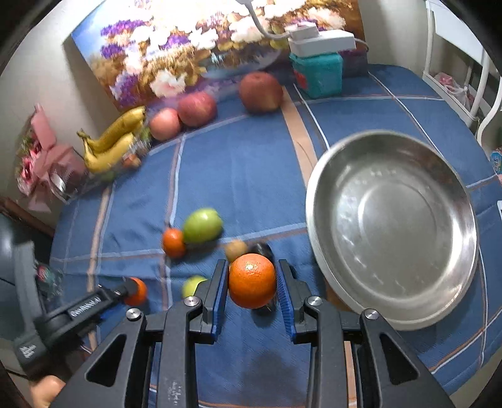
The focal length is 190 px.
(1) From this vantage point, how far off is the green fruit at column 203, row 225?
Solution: I'd say 8.4 in.
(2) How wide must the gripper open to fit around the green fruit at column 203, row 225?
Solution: It's about 1.8 in across.
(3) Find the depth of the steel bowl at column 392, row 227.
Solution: It's 6.9 in away.
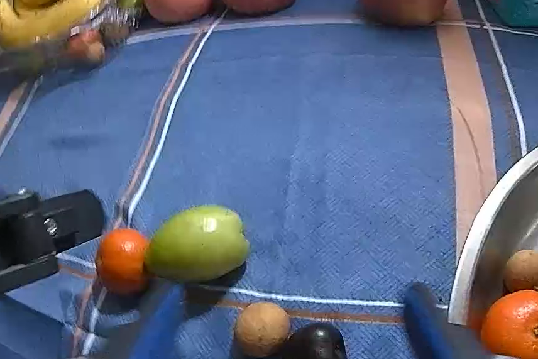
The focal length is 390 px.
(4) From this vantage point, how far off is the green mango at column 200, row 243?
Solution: I'd say 6.9 in.
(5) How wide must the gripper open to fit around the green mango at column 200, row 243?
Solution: It's about 1.4 in across.
